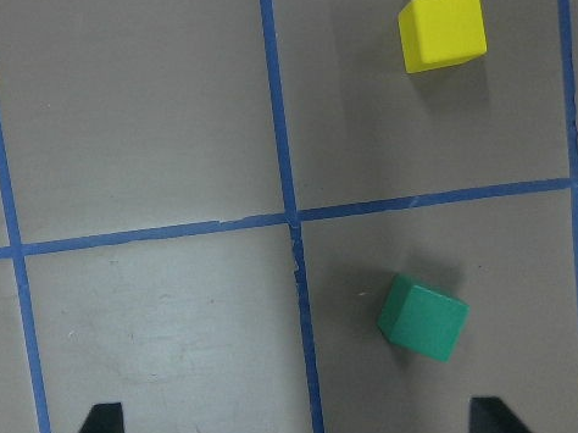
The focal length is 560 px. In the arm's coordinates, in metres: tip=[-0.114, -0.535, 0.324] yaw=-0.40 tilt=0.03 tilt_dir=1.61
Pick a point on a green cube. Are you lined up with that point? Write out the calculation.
Green cube: pixel (422, 320)
Going straight down, the gripper lands at: (268, 247)
Offset right in the picture ≈ 0.121 m
Offset up in the picture ≈ -0.053 m
Picture right, in the arm's axes = (cos(yaw), sin(yaw)) = (cos(-0.40), sin(-0.40)) = (0.921, -0.389)
Picture up, in the arm's axes = (-sin(yaw), cos(yaw)) = (0.389, 0.921)
Move = offset right · picture right + offset up · picture up = 0.121 · (0.921, -0.389) + (-0.053) · (0.389, 0.921) = (0.091, -0.096) m
Goal = tip + move = (-0.114, -0.535) + (0.091, -0.096) = (-0.023, -0.631) m
Distance to move = √(0.091² + (-0.096)²) = 0.132 m
Lined up (within 0.02 m)? 0.132 ≥ 0.02, so no
